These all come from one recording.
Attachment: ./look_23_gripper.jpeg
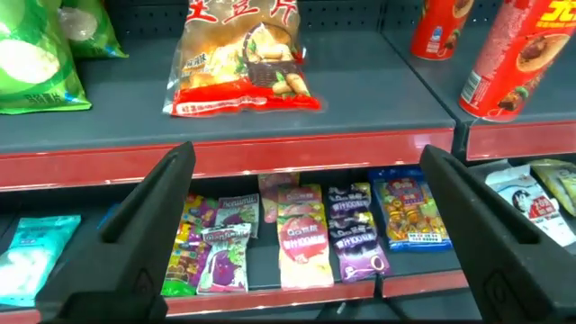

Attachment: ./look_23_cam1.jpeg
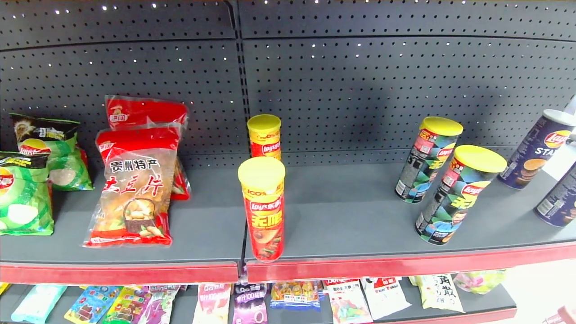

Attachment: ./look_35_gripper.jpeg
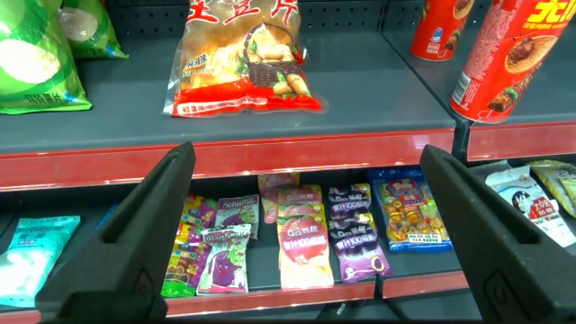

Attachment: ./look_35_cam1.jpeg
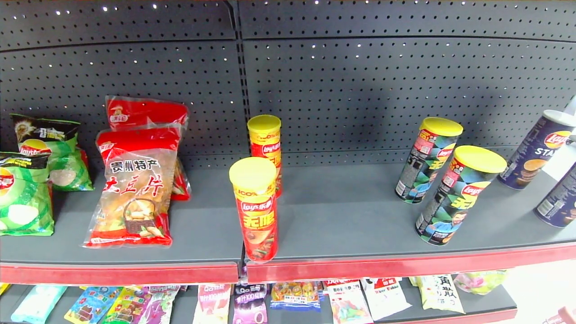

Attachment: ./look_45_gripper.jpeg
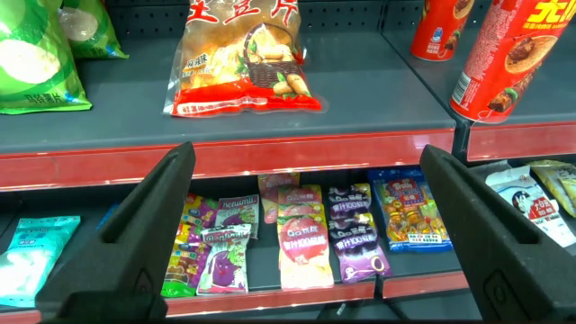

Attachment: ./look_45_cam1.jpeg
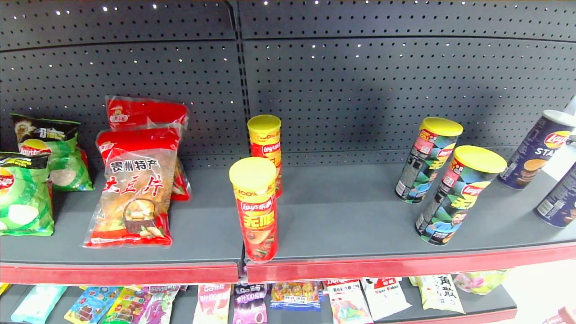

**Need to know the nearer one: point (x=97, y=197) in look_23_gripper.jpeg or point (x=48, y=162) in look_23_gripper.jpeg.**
point (x=48, y=162) in look_23_gripper.jpeg

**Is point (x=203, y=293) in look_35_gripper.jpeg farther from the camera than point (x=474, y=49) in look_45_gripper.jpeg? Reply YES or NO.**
YES

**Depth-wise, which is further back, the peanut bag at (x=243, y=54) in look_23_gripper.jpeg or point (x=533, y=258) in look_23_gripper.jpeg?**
the peanut bag at (x=243, y=54) in look_23_gripper.jpeg

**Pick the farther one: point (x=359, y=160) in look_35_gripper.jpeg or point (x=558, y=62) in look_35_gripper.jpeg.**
point (x=558, y=62) in look_35_gripper.jpeg

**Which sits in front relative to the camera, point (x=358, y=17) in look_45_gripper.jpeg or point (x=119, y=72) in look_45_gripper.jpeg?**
point (x=119, y=72) in look_45_gripper.jpeg

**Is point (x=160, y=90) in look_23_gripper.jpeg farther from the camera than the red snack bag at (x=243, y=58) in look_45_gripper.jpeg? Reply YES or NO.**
YES

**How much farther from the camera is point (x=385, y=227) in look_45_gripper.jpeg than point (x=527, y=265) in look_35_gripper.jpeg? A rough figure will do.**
62 cm

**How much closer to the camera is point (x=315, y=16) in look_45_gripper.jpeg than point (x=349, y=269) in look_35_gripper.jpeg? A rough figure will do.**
11 cm

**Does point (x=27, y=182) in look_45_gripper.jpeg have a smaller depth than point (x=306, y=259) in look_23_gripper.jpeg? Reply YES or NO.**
YES

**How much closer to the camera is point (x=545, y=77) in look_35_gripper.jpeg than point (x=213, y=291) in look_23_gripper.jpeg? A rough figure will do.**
18 cm

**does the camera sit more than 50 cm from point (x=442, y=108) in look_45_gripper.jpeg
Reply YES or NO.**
NO

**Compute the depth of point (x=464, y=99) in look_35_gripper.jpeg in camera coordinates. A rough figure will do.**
34 cm

